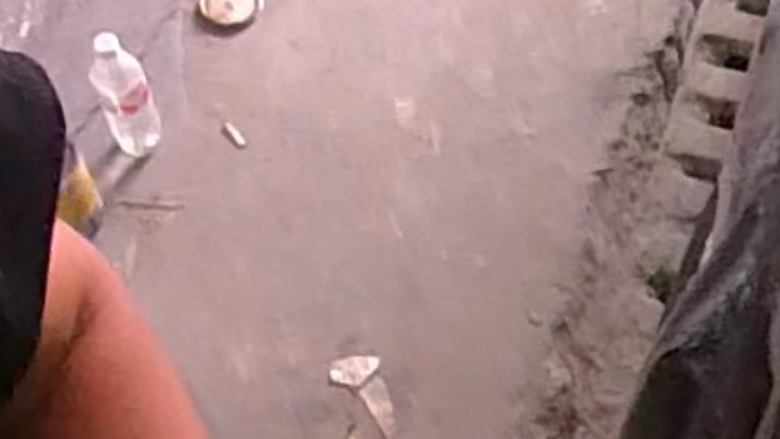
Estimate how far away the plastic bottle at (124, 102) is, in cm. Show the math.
Endpoints: (99, 32), (145, 155)
True size ≈ 19.0 cm
Apparent size = √((145 - 99)² + (155 - 32)²) = 131 px
Focal length ≈ 1090 px
Distance from the camera = focal length · true size / apparent size = 1090 · 19.0 / 131 = 158.1 cm
